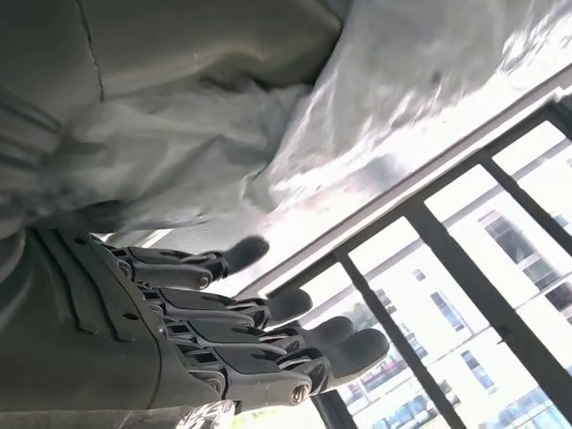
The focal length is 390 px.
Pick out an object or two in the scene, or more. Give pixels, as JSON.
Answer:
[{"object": "parcel", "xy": [414, 98]}]

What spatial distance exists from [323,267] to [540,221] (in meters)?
1.668

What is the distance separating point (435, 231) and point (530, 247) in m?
0.671

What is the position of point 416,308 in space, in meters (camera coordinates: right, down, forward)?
(0.999, 0.723, 2.919)

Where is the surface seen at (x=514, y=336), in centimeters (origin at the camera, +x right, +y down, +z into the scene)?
(162.7, 86.8, 267.7)

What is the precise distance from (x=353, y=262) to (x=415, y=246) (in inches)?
19.86

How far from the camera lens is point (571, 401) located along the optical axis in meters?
2.480

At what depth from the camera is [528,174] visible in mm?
2885

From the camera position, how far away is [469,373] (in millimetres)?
2709

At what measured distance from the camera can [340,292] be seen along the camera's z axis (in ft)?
10.138

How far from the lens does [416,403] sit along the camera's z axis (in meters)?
2.755

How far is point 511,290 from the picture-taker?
2742 millimetres

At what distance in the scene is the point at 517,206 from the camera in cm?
286.5

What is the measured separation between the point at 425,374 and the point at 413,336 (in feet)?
0.921

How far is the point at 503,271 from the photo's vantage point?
279.3 centimetres
